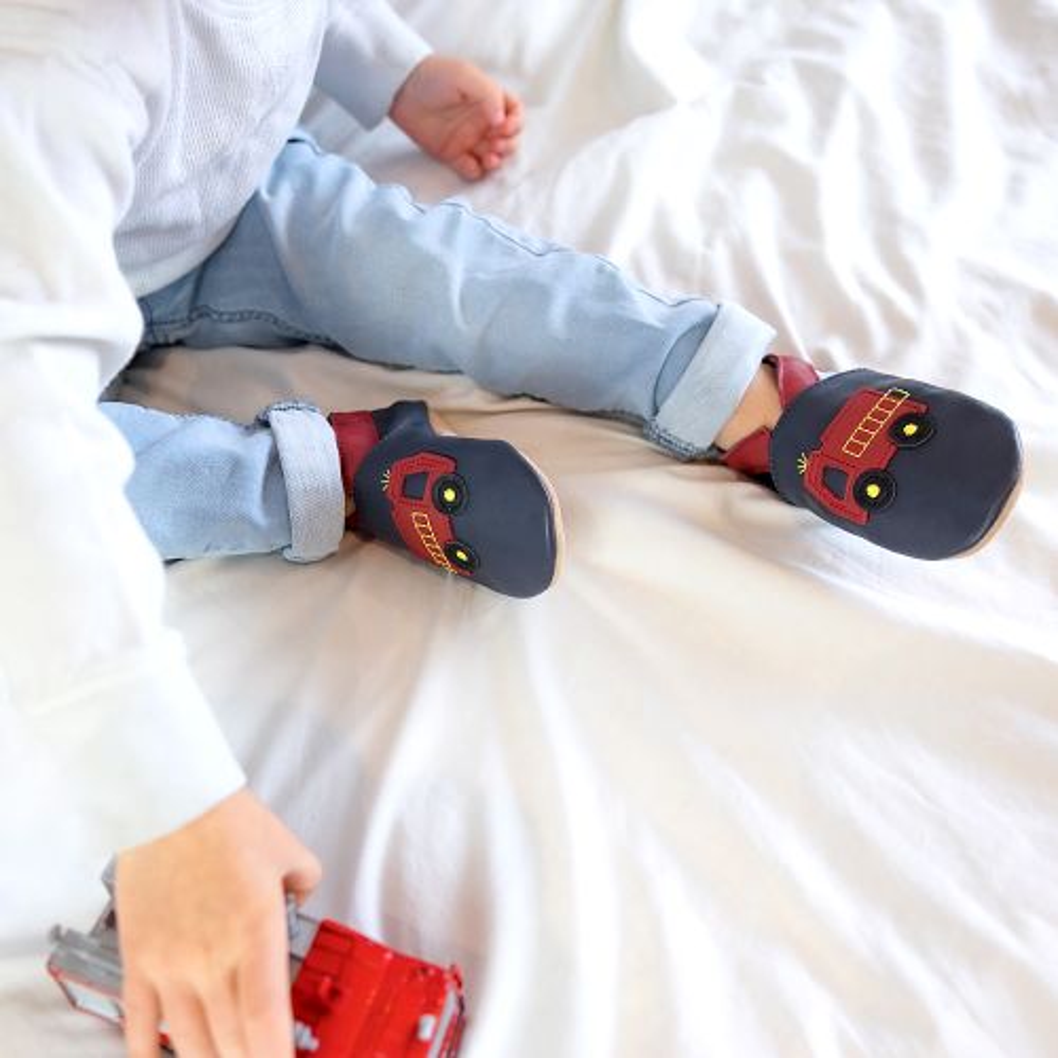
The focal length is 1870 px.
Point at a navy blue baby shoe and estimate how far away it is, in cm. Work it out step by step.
Pixel: (887, 458)
Opposite edges: (743, 439), (1014, 494)
Size in pixels = √((1014 - 743)² + (494 - 439)²) = 277 px
Actual size ≈ 11.8 cm
Distance from the camera = focal length × actual size / size in pixels = 1870 × 11.8 / 277 = 79.7 cm
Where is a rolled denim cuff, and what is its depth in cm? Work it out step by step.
Pixel: (307, 479)
Opposite edges: (295, 400), (322, 557)
Size in pixels = √((322 - 295)² + (557 - 400)²) = 159 px
Actual size ≈ 7.1 cm
Distance from the camera = focal length × actual size / size in pixels = 1870 × 7.1 / 159 = 83.5 cm
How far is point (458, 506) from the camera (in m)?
0.813
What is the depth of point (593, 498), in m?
0.849
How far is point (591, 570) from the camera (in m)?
0.833
